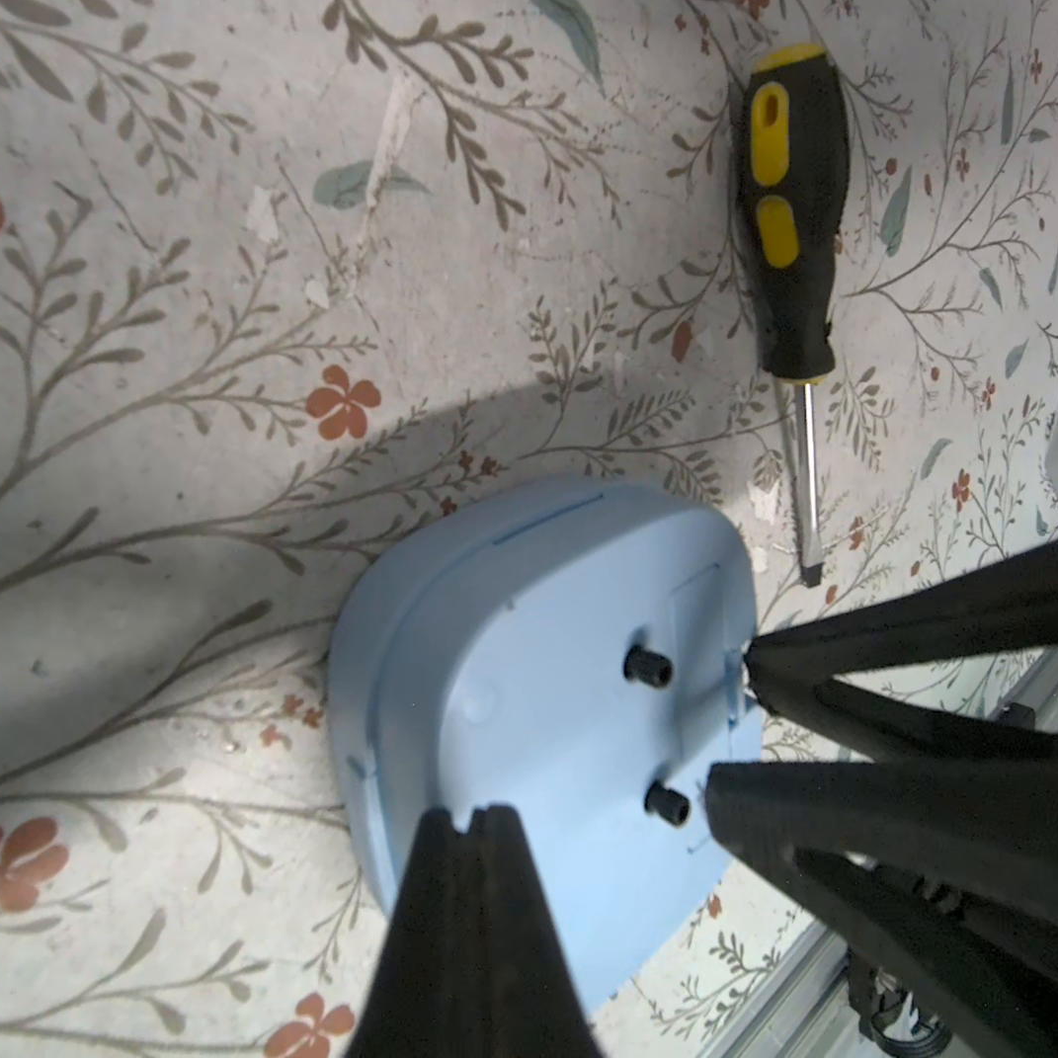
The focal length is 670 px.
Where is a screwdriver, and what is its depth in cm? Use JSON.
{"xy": [792, 125], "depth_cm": 16.5}
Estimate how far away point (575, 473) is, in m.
0.161
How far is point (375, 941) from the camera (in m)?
0.142
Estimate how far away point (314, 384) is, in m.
0.121
